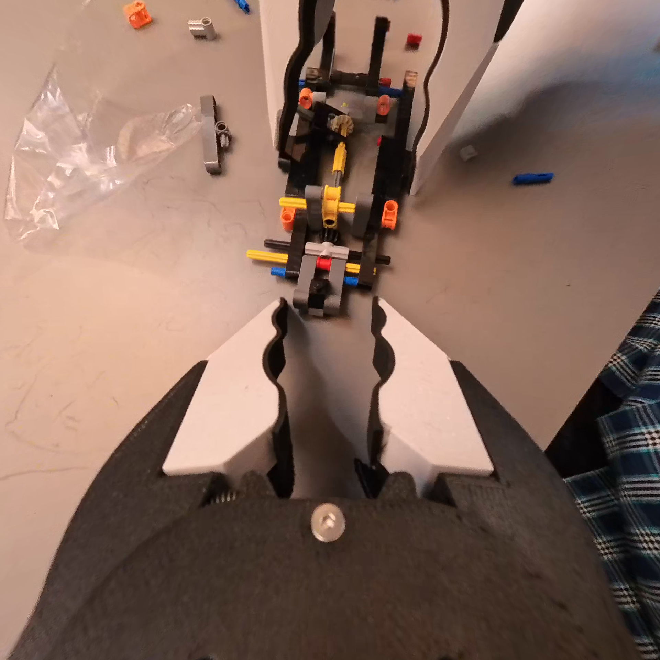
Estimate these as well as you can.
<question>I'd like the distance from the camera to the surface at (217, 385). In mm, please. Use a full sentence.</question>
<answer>From the viewpoint of this photo, the surface at (217, 385) is 82 millimeters away.</answer>
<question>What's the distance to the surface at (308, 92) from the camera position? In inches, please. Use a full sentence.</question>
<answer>The distance between the lens and the surface at (308, 92) is 6.9 inches.</answer>
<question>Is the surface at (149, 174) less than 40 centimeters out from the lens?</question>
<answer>yes</answer>
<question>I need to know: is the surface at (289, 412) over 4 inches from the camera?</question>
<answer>yes</answer>
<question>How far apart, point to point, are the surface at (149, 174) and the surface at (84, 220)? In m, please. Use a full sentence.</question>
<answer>The actual distance between the surface at (149, 174) and the surface at (84, 220) is close to 0.045 meters.</answer>
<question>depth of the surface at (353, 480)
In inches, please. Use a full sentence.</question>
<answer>Measured from the camera, the surface at (353, 480) is 5.4 inches away.</answer>
